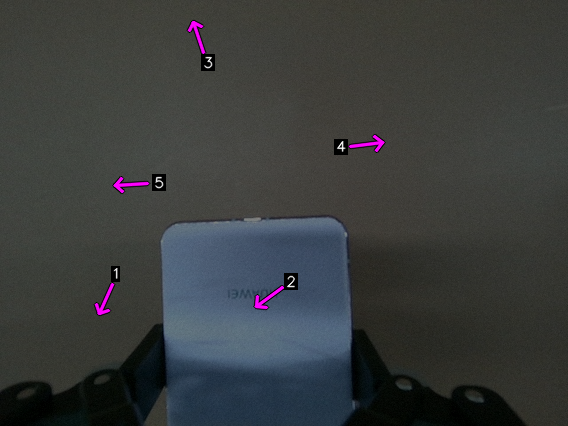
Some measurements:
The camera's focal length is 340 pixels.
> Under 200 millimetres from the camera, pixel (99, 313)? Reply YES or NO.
NO
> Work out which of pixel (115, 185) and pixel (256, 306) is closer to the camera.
Comparing pixel (115, 185) with pixel (256, 306), the nearer to the camera is pixel (256, 306).
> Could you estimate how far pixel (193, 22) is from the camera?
As far as I can tell, pixel (193, 22) is 242 millimetres from the camera.
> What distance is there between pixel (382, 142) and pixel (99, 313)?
The distance of pixel (382, 142) from pixel (99, 313) is about 238 millimetres.
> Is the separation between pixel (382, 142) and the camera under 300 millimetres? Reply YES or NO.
YES
